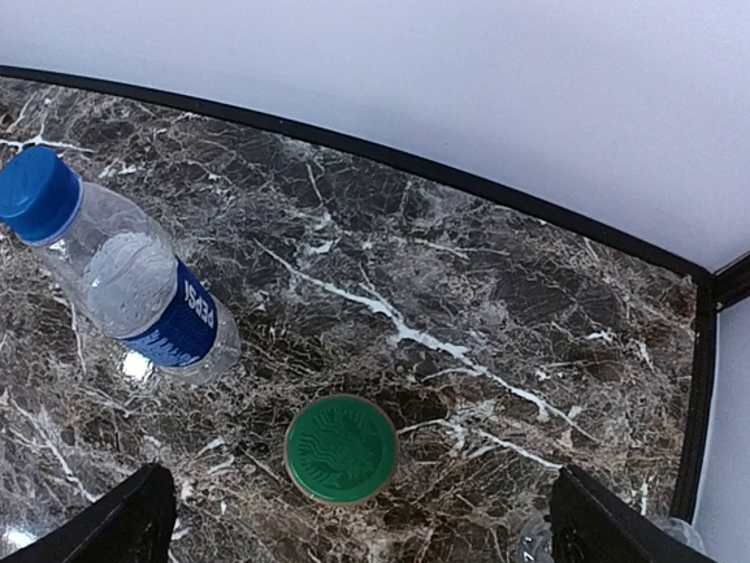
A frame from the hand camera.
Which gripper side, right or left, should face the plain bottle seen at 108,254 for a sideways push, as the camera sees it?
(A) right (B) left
(B)
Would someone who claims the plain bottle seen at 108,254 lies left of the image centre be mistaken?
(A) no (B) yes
(A)
